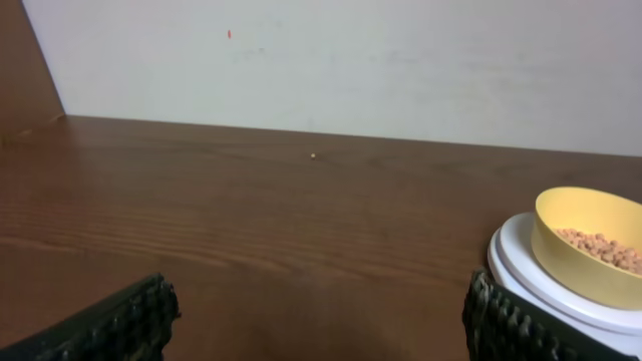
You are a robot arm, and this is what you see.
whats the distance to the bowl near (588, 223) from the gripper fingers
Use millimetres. That's about 344 mm.
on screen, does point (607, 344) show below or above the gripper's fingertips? In the picture, point (607, 344) is below the gripper's fingertips.
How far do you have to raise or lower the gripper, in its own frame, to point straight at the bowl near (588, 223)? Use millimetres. The up/down offset of the bowl near (588, 223) from the tool axis, in the tool frame, is 105 mm down.
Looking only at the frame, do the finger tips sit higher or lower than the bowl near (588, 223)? The finger tips are lower in the frame.
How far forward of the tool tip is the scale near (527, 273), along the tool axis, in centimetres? 14.7 cm or so.
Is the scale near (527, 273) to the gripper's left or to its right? I'm going with right.
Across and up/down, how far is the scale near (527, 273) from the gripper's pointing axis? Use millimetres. Move the gripper 177 mm to the right and 123 mm down.
